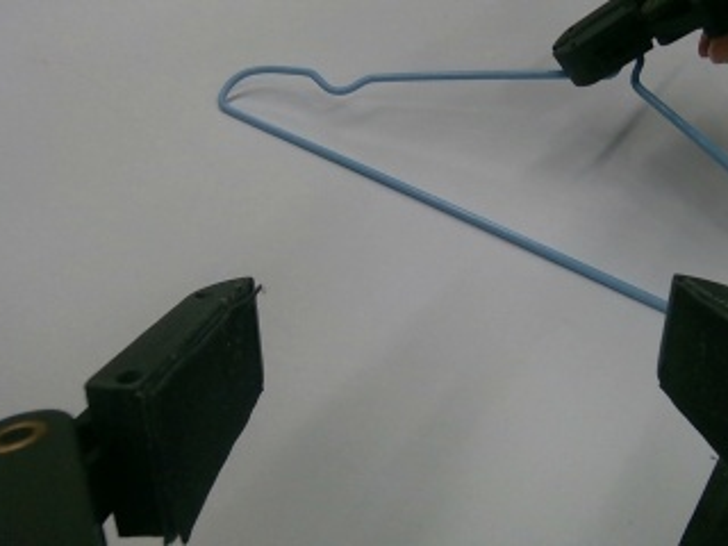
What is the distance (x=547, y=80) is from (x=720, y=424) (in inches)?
11.38

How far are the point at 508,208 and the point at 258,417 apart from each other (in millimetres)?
154

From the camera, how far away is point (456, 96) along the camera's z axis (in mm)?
302

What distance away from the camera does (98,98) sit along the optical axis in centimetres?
29.5

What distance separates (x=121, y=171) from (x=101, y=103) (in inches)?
2.41

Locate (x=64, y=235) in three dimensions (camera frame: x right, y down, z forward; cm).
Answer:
(-13.4, -1.7, 23.5)

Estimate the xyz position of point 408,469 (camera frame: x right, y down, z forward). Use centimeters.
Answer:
(1.6, 6.8, 17.1)

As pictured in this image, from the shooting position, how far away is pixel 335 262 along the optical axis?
0.225m

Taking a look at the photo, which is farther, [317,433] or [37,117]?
[37,117]

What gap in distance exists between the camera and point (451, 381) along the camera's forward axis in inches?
7.48

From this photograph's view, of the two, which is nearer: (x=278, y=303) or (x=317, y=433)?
(x=317, y=433)

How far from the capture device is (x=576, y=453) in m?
0.172

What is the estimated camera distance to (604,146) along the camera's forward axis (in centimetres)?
27.4

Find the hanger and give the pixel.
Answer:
(440, 205)

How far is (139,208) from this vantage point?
9.63 inches

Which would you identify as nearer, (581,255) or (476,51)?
(581,255)

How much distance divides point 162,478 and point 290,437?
116 mm

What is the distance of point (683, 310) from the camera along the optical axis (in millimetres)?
82
